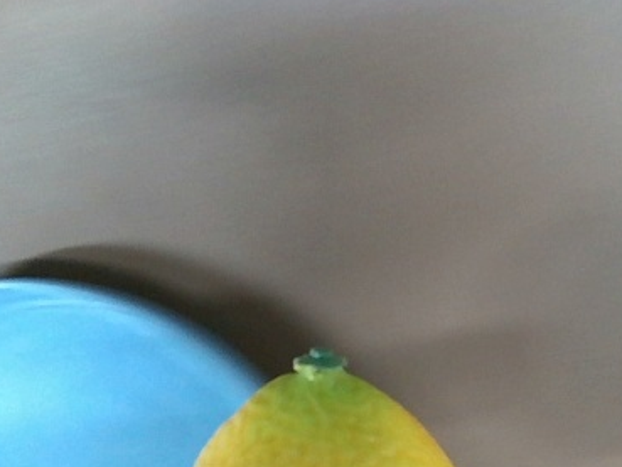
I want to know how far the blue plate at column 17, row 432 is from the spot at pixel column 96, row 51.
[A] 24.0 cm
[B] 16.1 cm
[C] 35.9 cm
B

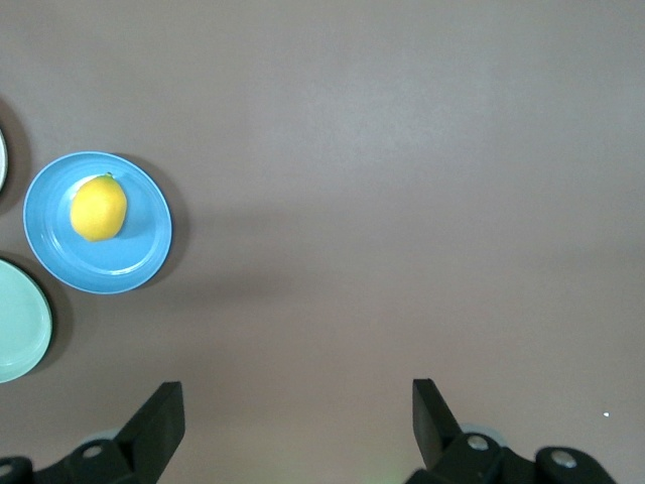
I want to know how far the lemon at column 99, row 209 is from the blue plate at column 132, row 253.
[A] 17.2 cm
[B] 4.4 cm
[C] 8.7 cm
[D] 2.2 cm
C

